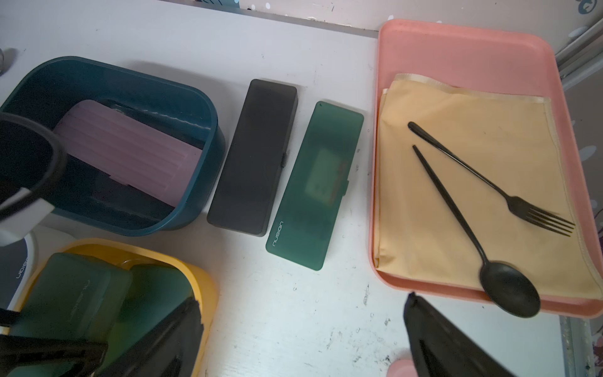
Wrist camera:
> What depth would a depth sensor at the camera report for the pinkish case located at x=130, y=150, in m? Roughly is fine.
Roughly 0.27 meters from the viewpoint.
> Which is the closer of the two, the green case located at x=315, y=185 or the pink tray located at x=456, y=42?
The green case is the nearer one.
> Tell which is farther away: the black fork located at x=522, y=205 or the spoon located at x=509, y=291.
I think the black fork.
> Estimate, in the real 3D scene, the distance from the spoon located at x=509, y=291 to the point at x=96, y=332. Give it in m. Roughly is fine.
roughly 0.38 meters
